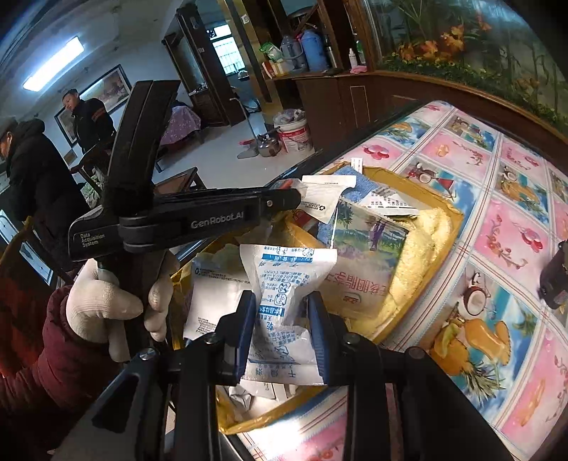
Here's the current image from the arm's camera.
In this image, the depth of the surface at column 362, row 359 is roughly 6.5 centimeters.
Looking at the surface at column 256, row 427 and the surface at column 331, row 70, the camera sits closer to the surface at column 256, row 427.
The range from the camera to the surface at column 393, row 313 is 15.9 centimeters.
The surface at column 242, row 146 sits 245.7 centimeters from the camera.
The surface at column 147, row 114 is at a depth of 8.7 centimeters.
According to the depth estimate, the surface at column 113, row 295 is 10.2 centimeters from the camera.
